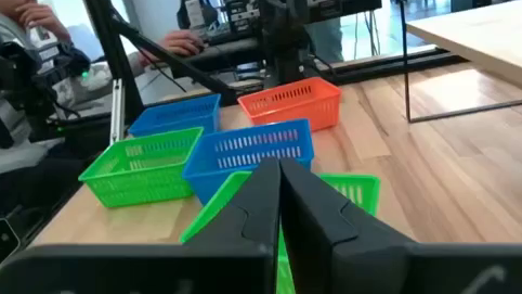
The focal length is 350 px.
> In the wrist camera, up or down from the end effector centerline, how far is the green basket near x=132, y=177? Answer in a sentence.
The gripper-frame vertical offset from the gripper line to the green basket near x=132, y=177 comes out to 18.0 cm down.
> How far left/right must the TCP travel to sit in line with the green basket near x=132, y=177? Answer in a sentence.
Laterally, the green basket near x=132, y=177 lies away from the gripper tips by 16.1 cm to the left.
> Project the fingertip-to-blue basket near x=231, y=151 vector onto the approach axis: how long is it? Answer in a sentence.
The axial distance from the jaws to the blue basket near x=231, y=151 is 33.7 cm.
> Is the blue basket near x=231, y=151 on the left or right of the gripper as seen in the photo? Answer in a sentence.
Horizontally, the blue basket near x=231, y=151 is offset from the gripper to the left.
